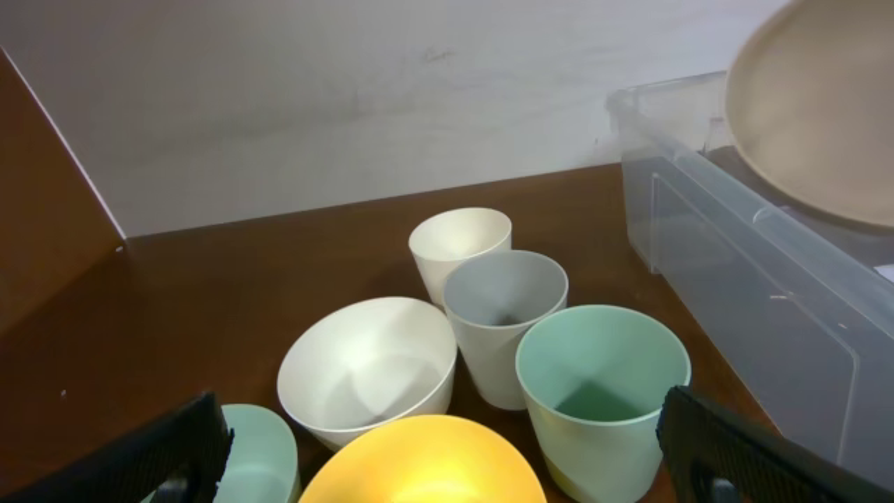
Query: Reading the camera's view from left to right, is the gripper reached before the mint cup seen at [601, 356]?
Result: yes
Query: From the camera's view, which side of the gripper, left or right, is opposite the side the mint cup seen at [601, 356] is on?
Result: left
